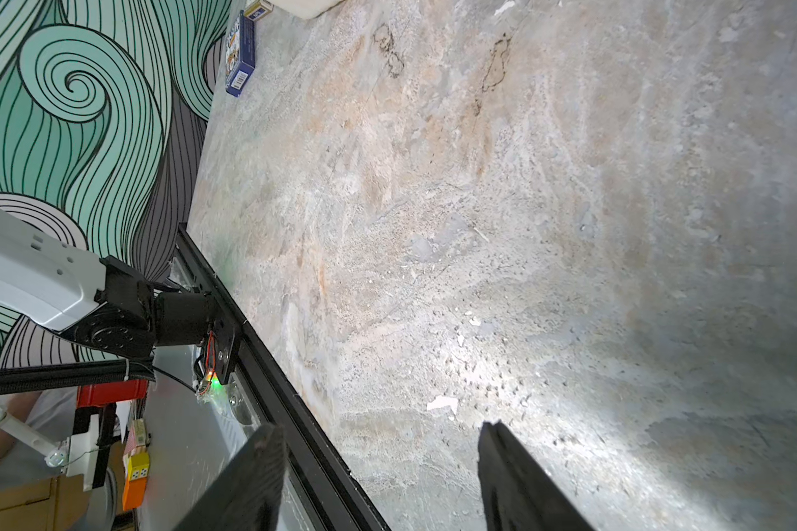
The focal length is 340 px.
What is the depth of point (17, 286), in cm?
28.5
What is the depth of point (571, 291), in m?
0.143
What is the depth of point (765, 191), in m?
0.106
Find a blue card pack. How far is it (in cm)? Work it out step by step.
Position in the image: (241, 57)
Edges: (239, 95), (242, 11)
Span in pixels = √((242 − 239)² + (95 − 11)²) = 84 px
True span ≈ 11.0 cm
Depth = focal length × true span / span in pixels = 340 × 11.0 / 84 = 44.5 cm
